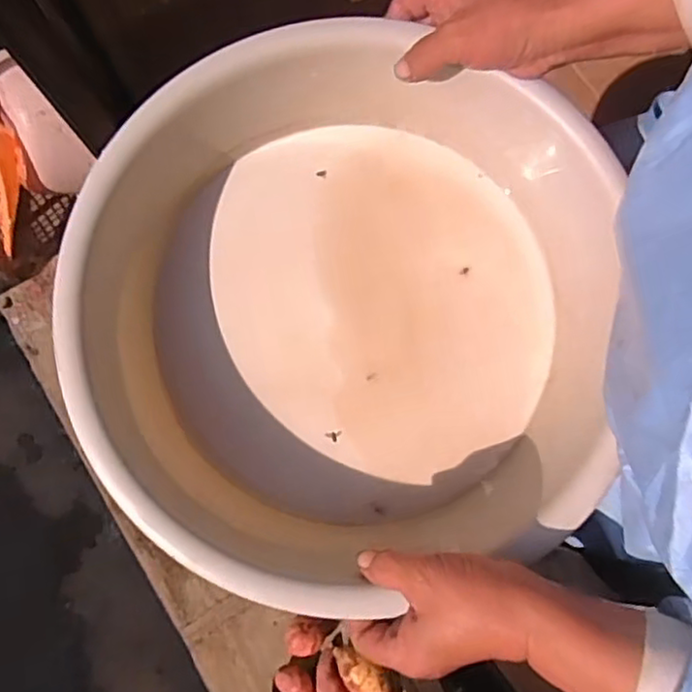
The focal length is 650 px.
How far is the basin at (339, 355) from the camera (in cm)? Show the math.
Edges: (339, 18), (339, 621)
Physical size ≈ 40.9 cm
Size in pixels = 621 − 18 = 603 px
Distance = focal length × physical size / size in pixels = 650 × 40.9 / 603 = 44.1 cm
